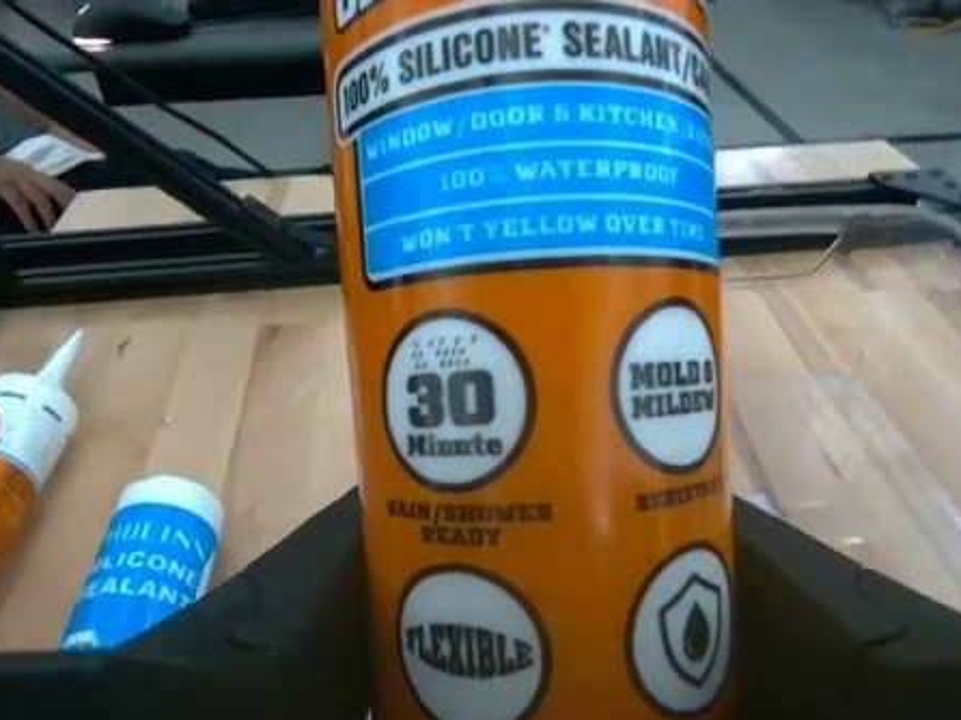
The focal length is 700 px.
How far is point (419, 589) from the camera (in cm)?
7.5
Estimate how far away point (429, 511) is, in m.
0.07
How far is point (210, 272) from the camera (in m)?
0.50
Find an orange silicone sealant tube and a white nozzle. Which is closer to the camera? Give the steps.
Orange silicone sealant tube: at (522, 106), depth ≈ 6.9 cm
White nozzle: at (57, 367), depth ≈ 40.5 cm
Compare the depths: 6.9 < 40.5
Closer to the camera: orange silicone sealant tube
